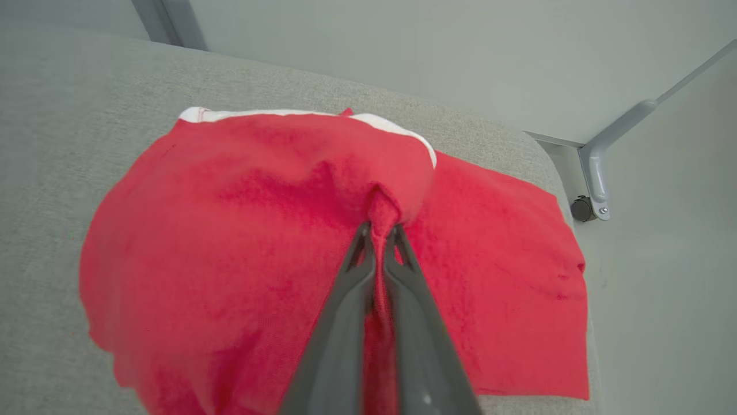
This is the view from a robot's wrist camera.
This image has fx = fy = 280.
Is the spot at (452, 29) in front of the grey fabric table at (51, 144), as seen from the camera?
No
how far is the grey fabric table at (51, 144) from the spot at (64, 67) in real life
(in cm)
8.6
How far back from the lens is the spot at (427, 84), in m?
0.612
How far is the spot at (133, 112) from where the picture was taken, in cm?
20.7
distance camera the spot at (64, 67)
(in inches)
8.5
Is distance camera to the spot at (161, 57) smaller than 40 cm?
Yes
